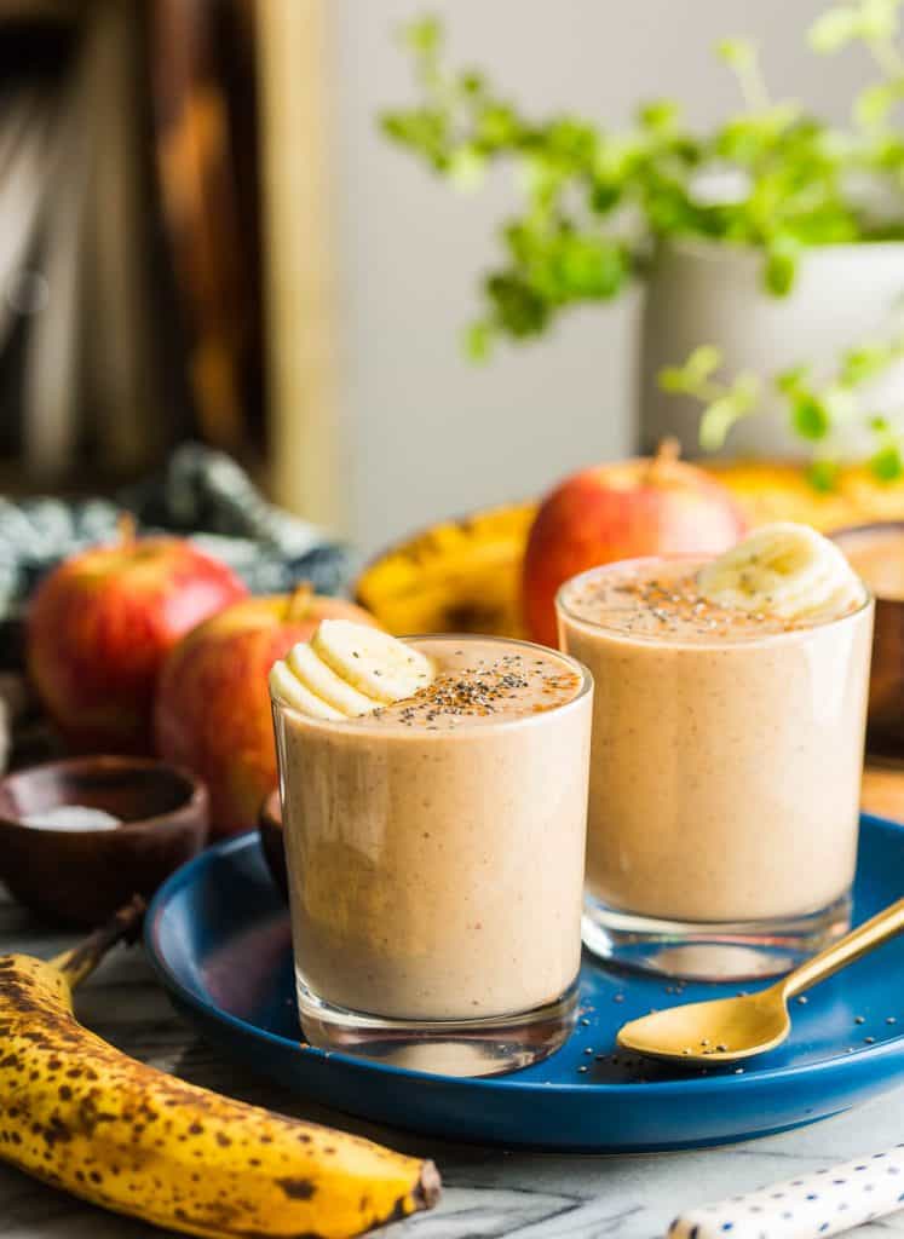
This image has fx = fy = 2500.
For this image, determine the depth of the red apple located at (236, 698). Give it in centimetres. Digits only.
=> 76.4
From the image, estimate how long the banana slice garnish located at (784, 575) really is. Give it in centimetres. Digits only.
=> 4.3
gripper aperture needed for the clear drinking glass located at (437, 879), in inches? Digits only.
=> 2.8
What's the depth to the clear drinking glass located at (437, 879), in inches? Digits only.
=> 23.2
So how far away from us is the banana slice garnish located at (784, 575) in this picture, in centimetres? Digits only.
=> 65.7
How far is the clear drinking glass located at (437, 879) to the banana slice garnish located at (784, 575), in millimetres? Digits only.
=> 135
